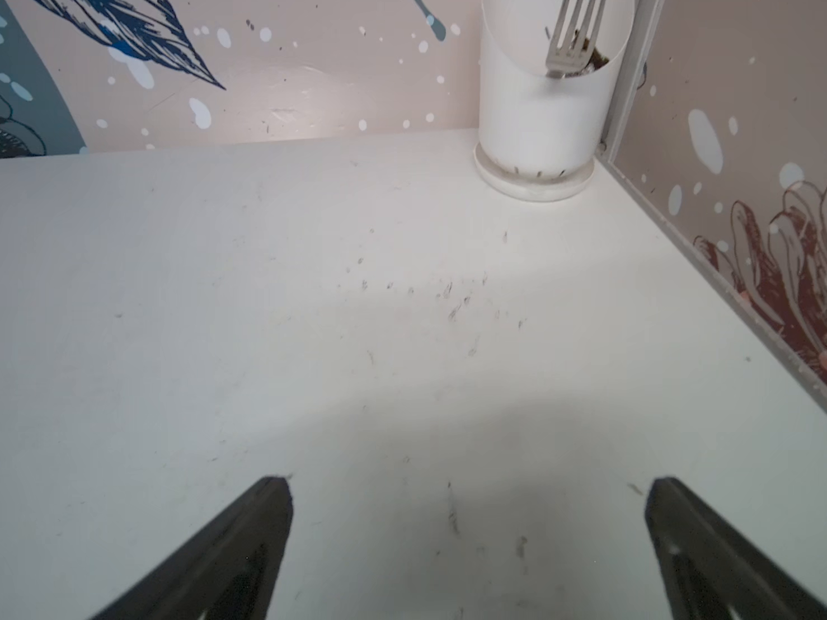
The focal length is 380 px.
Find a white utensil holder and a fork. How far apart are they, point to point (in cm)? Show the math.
White utensil holder: pixel (539, 111), depth ≈ 29.4 cm
Fork: pixel (576, 12), depth ≈ 27.8 cm
Gap in the image plane ≈ 6.7 cm
Depth gap = 29.4 - 27.8 = 1.6 cm
Distance = √(gap in the image plane² + depth gap²) = √(6.7² + 1.6²) = 6.9 cm
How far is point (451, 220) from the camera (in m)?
0.32
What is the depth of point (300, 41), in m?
0.38
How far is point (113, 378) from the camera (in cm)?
20.5
